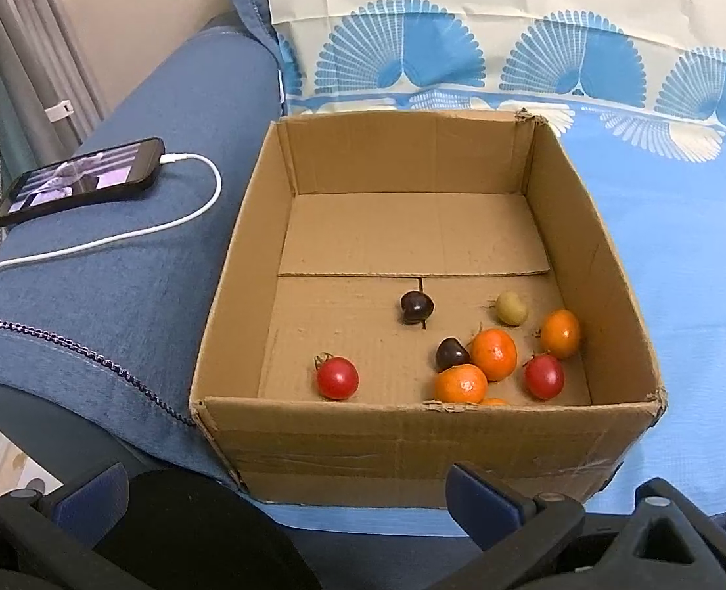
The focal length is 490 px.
What's the distance to pixel <94, 303> from the camera position? Round it. -> about 29 cm
Find the distance between pixel <568, 1> and pixel <94, 303>. Round it. -> about 78 cm
How much deeper does pixel <12, 152> sit in the image than pixel <113, 171>? Round it. -> about 33 cm
So how far away from us is pixel <372, 225> in this picture? Round it. -> about 51 cm
Need depth of pixel <323, 263> from the camera. Round it. -> about 47 cm
